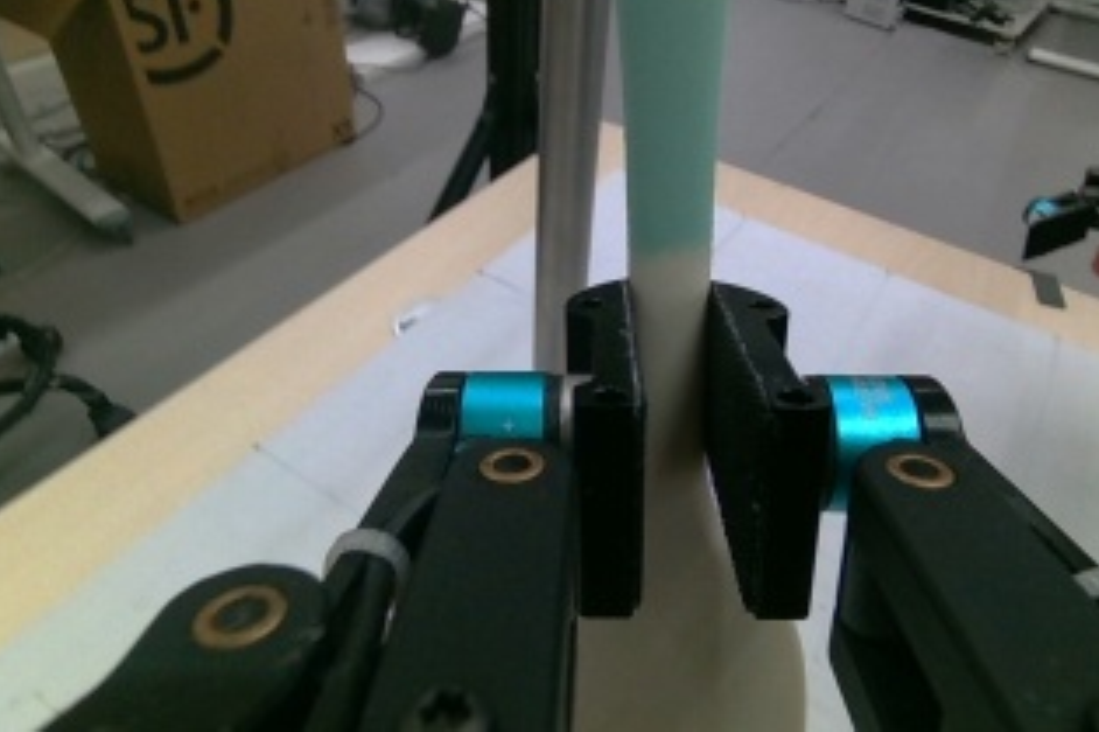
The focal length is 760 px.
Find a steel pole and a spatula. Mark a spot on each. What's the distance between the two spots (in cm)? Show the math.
Steel pole: at (565, 117), depth ≈ 23.6 cm
Spatula: at (670, 85), depth ≈ 8.5 cm
Difference across the image ≈ 3.9 cm
Depth difference = 23.6 − 8.5 = 15.1 cm
Straight-line distance = √(difference across the image² + depth difference²) = √(3.9² + 15.1²) = 15.6 cm
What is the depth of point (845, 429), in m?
0.077
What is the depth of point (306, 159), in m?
1.926
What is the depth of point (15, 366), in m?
1.299
